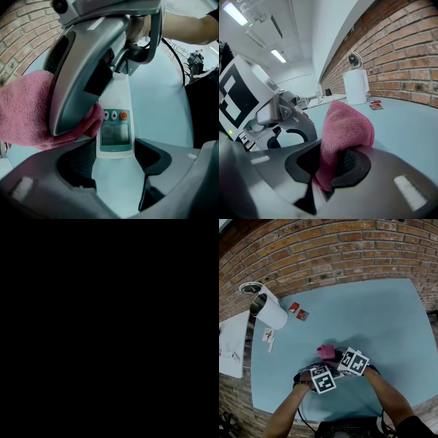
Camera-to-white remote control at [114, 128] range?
3.5in
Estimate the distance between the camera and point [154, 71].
6.3in
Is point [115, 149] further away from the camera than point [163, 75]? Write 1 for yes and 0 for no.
0
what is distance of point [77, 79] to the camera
1.9in
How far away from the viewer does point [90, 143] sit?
2.5in
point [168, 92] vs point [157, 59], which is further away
point [157, 59]
